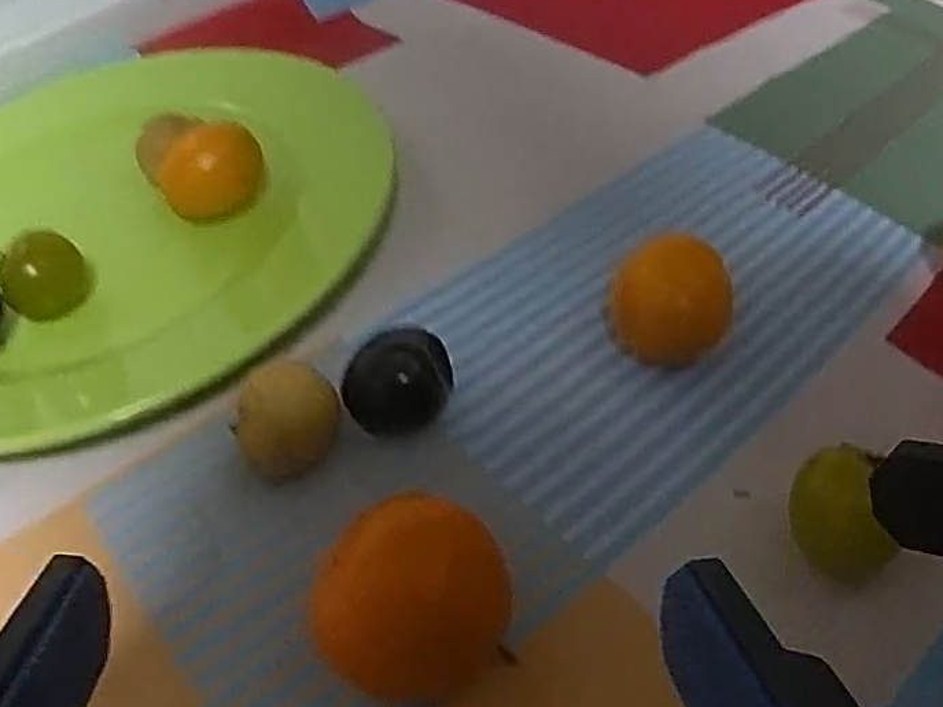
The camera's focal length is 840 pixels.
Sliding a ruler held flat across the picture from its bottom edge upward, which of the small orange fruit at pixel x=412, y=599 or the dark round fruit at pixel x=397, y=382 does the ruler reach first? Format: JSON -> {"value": "the small orange fruit"}
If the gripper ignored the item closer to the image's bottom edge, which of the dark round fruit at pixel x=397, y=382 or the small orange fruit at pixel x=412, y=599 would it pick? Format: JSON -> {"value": "the dark round fruit"}
